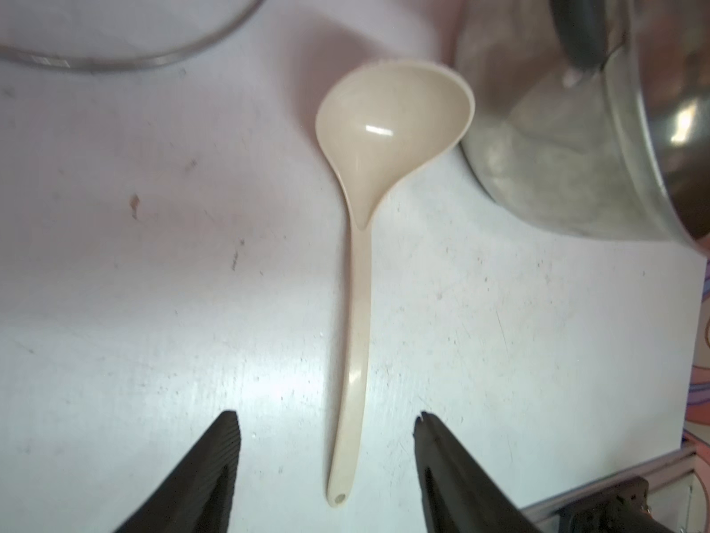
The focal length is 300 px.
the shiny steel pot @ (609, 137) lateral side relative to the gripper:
right
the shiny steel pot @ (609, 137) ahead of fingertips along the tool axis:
99 millimeters
